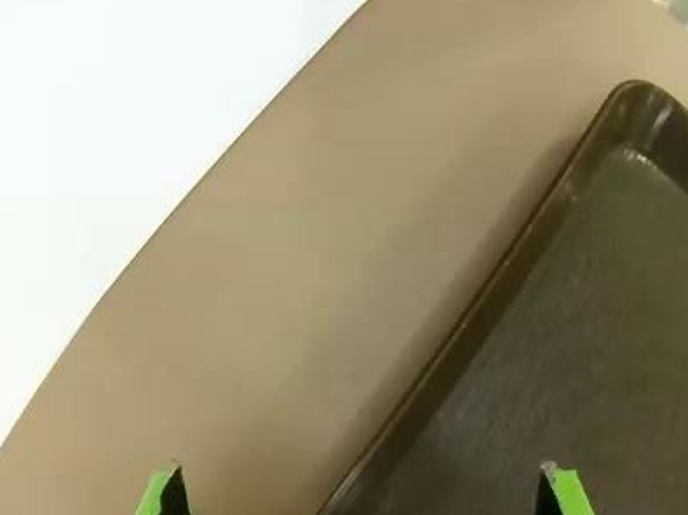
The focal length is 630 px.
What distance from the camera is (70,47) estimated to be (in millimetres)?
270

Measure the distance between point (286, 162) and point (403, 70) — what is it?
7.3cm

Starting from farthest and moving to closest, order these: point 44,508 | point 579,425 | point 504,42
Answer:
1. point 504,42
2. point 579,425
3. point 44,508

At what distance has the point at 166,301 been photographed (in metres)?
0.249

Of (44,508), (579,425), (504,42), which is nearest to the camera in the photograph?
(44,508)

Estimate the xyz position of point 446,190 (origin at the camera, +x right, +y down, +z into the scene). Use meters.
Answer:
(0.045, -0.030, 0.274)

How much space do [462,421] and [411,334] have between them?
4.2cm

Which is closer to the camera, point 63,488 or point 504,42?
point 63,488

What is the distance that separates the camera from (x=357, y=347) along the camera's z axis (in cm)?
25.4

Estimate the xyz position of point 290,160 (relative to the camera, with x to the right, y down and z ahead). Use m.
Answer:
(-0.023, -0.042, 0.269)

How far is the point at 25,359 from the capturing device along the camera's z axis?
0.235 meters

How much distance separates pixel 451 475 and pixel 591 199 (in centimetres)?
14.2

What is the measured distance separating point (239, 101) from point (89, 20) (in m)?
0.090

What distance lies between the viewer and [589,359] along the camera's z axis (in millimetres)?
260

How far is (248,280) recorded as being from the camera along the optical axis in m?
0.255

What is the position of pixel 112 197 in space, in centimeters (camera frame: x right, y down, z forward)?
(-9.9, -2.6, 25.6)

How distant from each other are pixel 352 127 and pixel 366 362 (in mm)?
103

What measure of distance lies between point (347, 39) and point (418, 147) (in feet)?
0.209

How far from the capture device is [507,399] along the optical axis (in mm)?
251

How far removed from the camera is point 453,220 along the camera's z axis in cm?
27.2

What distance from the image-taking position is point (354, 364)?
0.826 ft

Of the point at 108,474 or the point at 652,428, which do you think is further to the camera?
the point at 652,428
